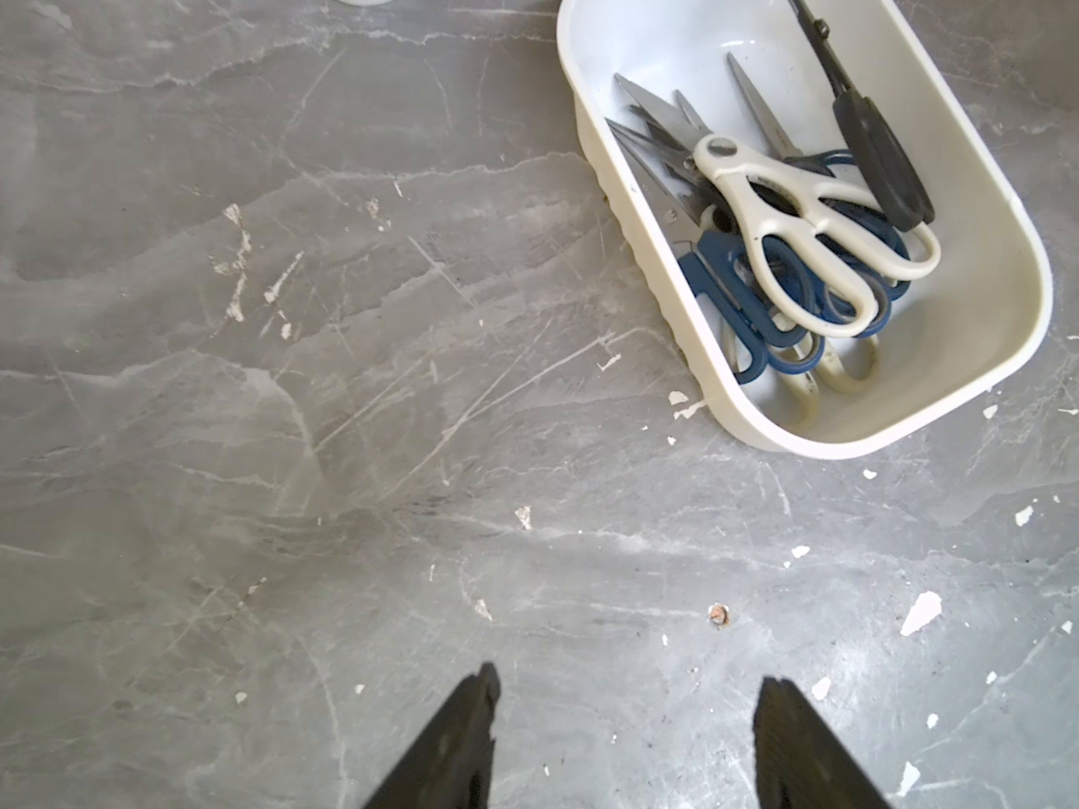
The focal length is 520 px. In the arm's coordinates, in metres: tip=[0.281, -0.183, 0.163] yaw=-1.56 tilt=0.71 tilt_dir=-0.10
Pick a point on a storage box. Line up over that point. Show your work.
Storage box: pixel (990, 299)
Where the gripper would land: (586, 610)
Offset right in the picture ≈ 0.184 m
Offset up in the picture ≈ 0.131 m
Picture right, in the arm's axes = (cos(yaw), sin(yaw)) = (cos(-1.56), sin(-1.56)) = (0.011, -1.000)
Picture up, in the arm's axes = (-sin(yaw), cos(yaw)) = (1.000, 0.011)
Move = offset right × picture right + offset up × picture up = 0.184 × (0.011, -1.000) + 0.131 × (1.000, 0.011) = (0.133, -0.183) m
Target = tip + move = (0.281, -0.183) + (0.133, -0.183) = (0.414, -0.366) m
Distance to move = √(0.133² + (-0.183)²) = 0.226 m
Already lined up (within 0.02 m)? 0.226 ≥ 0.02, so no
